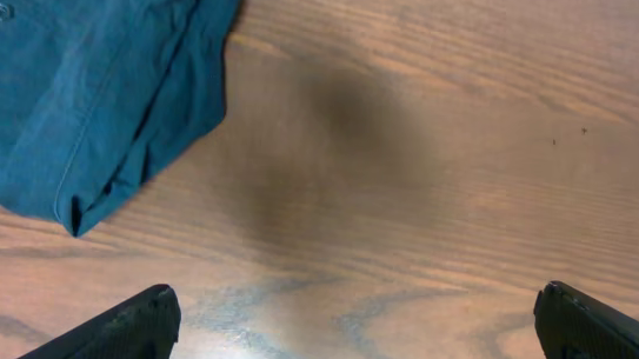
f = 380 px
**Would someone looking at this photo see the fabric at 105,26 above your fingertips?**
Yes.

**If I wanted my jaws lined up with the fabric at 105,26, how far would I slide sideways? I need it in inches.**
Left: 6.7 in.

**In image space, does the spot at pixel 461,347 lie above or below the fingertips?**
Below.

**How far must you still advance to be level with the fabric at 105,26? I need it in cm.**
Approx. 20.1 cm.

